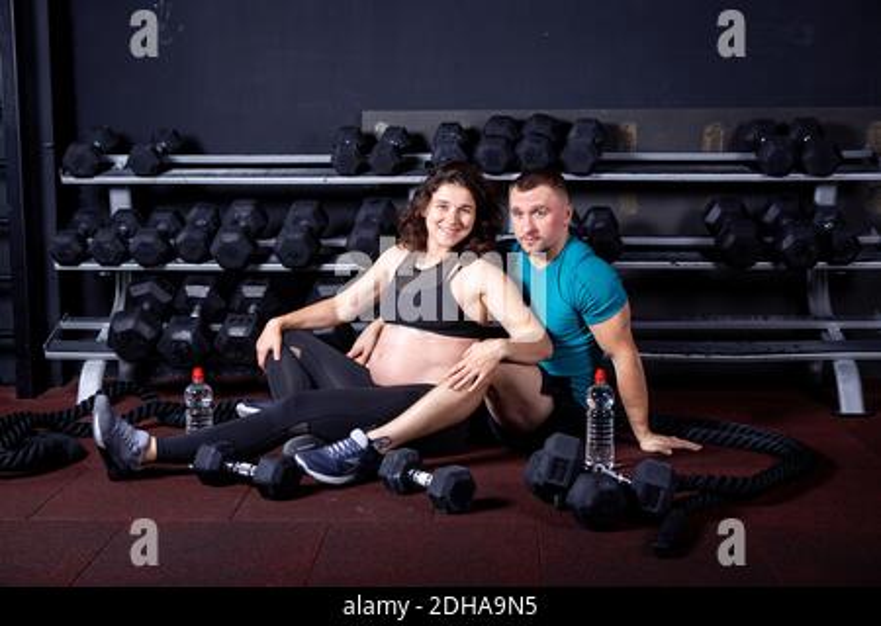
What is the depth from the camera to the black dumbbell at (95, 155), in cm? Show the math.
Edge pixels: (63, 172), (121, 136)
Real span parallel to the image plane ≈ 21.2 cm
Apparent span = √((121 − 63)² + (172 − 136)²) = 68 px
Focal length ≈ 1020 px
Depth = focal length × real span / apparent span = 1020 × 21.2 / 68 = 318.0 cm
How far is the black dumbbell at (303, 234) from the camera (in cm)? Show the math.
Edge pixels: (310, 199), (291, 269)
Real span parallel to the image plane ≈ 21.7 cm
Apparent span = √((310 − 291)² + (269 − 199)²) = 73 px
Depth = focal length × real span / apparent span = 1020 × 21.7 / 73 = 303.2 cm
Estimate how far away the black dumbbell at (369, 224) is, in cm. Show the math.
Edge pixels: (385, 197), (364, 253)
Real span parallel to the image plane ≈ 17.8 cm
Apparent span = √((385 − 364)² + (253 − 197)²) = 60 px
Depth = focal length × real span / apparent span = 1020 × 17.8 / 60 = 302.6 cm
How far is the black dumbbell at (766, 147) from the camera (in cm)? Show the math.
Edge pixels: (730, 145), (794, 146)
Real span parallel to the image plane ≈ 19.2 cm
Apparent span = √((794 − 730)² + (146 − 145)²) = 64 px
Depth = focal length × real span / apparent span = 1020 × 19.2 / 64 = 306.0 cm
